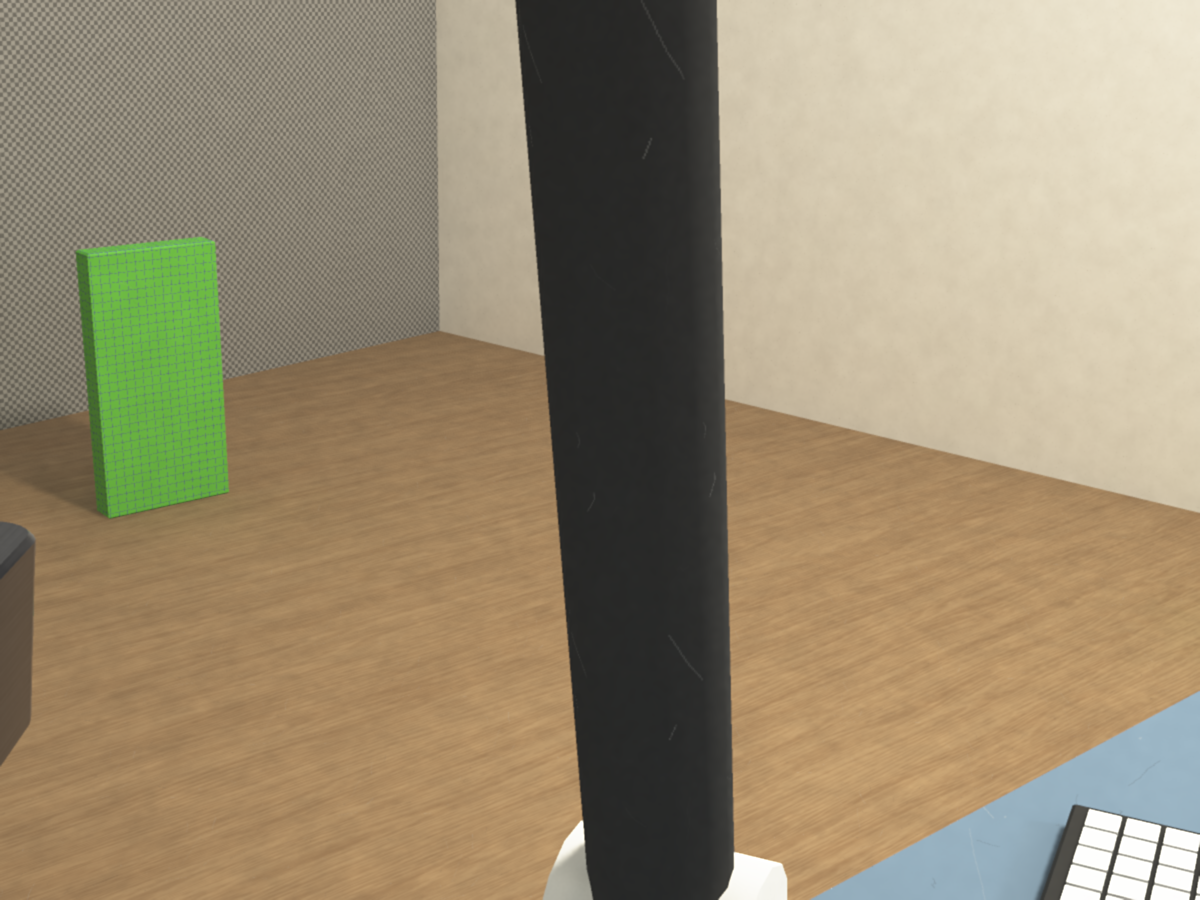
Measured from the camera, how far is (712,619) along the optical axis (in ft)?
1.47

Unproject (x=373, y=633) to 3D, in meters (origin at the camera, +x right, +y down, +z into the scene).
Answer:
(-0.415, 0.336, 2.822)

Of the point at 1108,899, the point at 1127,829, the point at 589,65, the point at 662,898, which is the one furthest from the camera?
the point at 1127,829

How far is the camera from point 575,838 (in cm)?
52.5

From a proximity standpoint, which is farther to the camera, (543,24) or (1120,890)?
(1120,890)

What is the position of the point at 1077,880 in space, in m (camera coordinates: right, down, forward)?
(0.228, 0.205, 0.734)

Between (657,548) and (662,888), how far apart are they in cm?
12.6

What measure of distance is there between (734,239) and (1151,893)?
3.58 m

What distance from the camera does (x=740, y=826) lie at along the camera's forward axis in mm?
2223

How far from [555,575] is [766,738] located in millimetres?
753

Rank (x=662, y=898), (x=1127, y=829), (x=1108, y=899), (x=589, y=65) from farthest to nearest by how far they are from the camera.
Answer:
(x=1127, y=829) > (x=1108, y=899) > (x=662, y=898) > (x=589, y=65)

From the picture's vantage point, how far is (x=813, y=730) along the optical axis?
8.214 ft

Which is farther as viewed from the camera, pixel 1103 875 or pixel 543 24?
pixel 1103 875

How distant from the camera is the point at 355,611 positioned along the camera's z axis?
2914 millimetres

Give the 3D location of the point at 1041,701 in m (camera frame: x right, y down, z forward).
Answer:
(0.750, 0.427, 2.619)

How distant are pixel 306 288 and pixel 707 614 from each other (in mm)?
4295

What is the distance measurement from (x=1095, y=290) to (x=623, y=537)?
3.39 meters

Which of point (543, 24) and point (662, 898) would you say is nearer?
point (543, 24)

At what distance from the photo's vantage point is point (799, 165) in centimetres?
403.4

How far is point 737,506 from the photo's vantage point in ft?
11.53

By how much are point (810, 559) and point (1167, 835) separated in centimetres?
244.6

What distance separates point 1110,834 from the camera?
0.77m

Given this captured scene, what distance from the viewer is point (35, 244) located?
390.6cm
